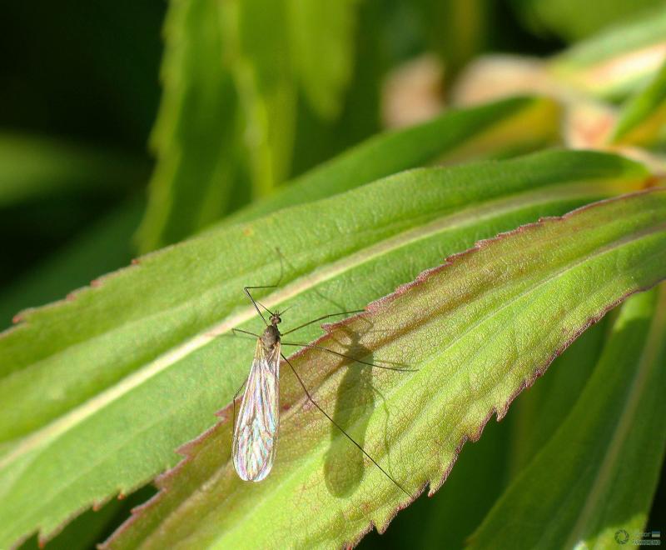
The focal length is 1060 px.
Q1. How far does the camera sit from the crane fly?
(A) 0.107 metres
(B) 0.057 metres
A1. B

